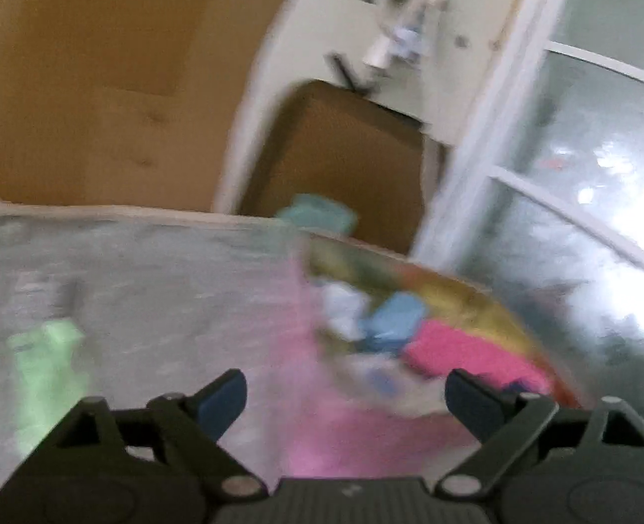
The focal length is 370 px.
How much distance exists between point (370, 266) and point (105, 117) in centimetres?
37.9

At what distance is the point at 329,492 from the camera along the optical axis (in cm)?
5.5

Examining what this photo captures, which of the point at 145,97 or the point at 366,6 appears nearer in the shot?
the point at 145,97

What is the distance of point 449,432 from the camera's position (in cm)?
20.4

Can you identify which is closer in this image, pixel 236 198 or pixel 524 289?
pixel 236 198

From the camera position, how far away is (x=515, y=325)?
1.443ft

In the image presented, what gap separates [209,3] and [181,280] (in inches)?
11.95

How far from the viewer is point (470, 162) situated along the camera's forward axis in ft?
2.025

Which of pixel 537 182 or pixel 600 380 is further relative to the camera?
pixel 537 182

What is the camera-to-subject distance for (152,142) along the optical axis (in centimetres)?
37.2

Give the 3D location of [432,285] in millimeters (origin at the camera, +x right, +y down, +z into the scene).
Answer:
(160, 33, 518)

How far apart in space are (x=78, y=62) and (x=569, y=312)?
0.716m

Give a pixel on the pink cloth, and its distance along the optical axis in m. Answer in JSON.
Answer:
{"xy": [467, 354], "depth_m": 0.391}

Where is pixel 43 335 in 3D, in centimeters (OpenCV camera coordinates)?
(-22.1, 5.3, 22.6)

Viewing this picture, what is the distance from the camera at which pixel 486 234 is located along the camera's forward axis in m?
0.603

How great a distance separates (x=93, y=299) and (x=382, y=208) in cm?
43.6

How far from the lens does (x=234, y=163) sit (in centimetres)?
44.3

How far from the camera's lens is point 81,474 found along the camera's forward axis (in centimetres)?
5.3

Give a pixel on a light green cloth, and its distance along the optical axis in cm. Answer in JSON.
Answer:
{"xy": [43, 369], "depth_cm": 19.9}
